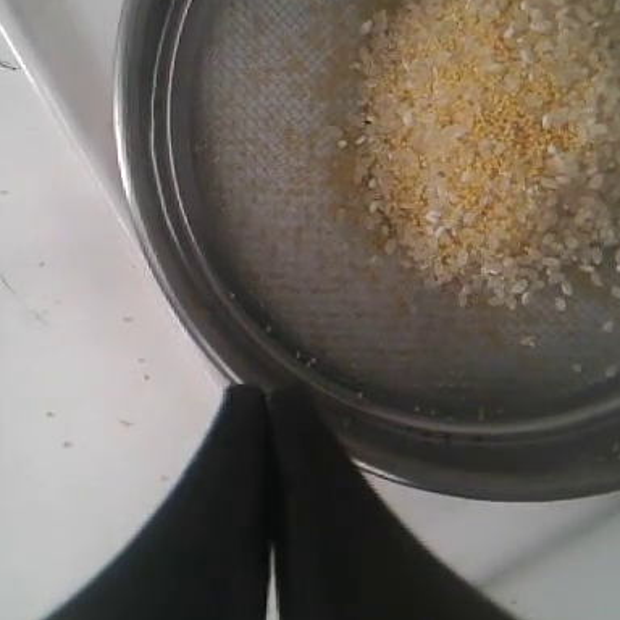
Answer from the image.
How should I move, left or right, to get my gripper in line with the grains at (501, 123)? right
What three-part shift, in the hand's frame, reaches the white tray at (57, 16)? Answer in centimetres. 6.6 centimetres to the left, then 4.6 centimetres up, then 16.6 centimetres forward
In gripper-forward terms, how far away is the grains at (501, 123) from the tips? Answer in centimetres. 13.2 centimetres
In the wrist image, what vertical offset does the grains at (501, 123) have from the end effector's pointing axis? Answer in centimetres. 1.9 centimetres up
